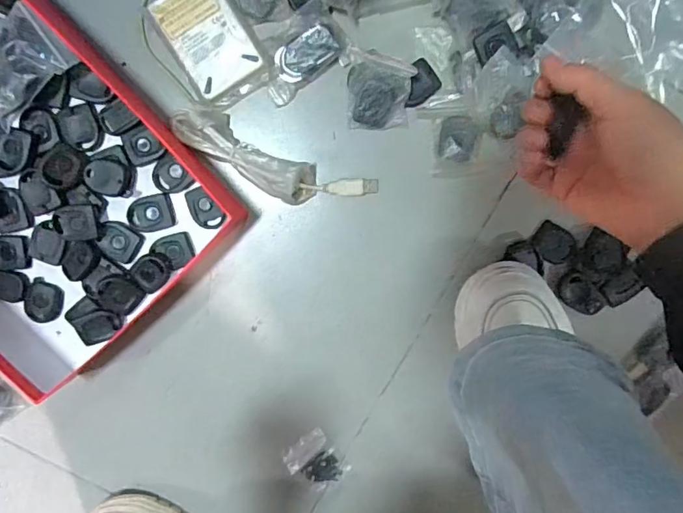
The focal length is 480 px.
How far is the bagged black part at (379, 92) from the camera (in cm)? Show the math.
Edge pixels: (373, 64), (373, 129)
Actual span: about 5.6 cm
Apparent span = 129 - 64 = 65 px
Distance = focal length * actual span / apparent span = 480 * 5.6 / 65 = 41.4 cm
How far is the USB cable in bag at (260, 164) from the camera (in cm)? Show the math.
Edge pixels: (173, 114), (365, 195)
Actual span: about 18.2 cm
Apparent span = sqrt((365 - 173)^2 + (195 - 114)^2) = 208 px
Distance = focal length * actual span / apparent span = 480 * 18.2 / 208 = 42.0 cm
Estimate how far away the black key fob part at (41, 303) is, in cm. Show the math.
Edge pixels: (41, 278), (41, 323)
Actual span: about 4.1 cm
Apparent span = 323 - 278 = 45 px
Distance = focal length * actual span / apparent span = 480 * 4.1 / 45 = 43.7 cm
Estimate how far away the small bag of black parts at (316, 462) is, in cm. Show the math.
Edge pixels: (300, 437), (335, 482)
Actual span: about 5.5 cm
Apparent span = sqrt((335 - 300)^2 + (482 - 437)^2) = 57 px
Distance = focal length * actual span / apparent span = 480 * 5.5 / 57 = 46.3 cm
